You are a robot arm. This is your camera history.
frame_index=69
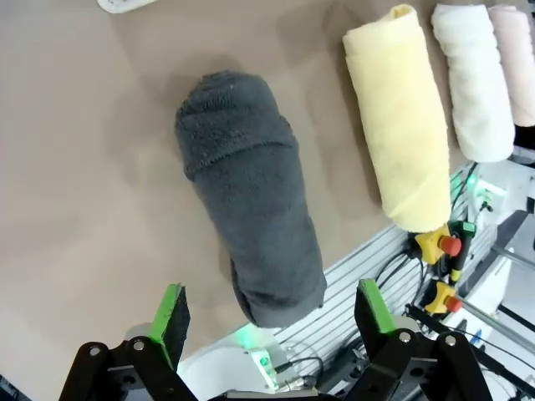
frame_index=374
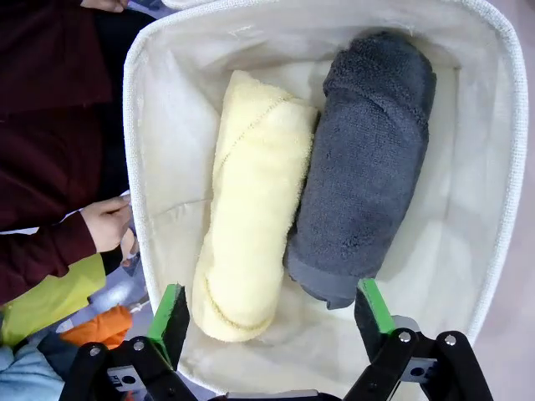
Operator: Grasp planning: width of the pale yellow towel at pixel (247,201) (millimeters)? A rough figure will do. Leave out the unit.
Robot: 66
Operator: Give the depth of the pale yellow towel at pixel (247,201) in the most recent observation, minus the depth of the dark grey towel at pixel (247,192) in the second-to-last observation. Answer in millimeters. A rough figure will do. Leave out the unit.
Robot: 34
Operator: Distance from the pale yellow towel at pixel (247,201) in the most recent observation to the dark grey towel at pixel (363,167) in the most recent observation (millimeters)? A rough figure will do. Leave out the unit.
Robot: 88
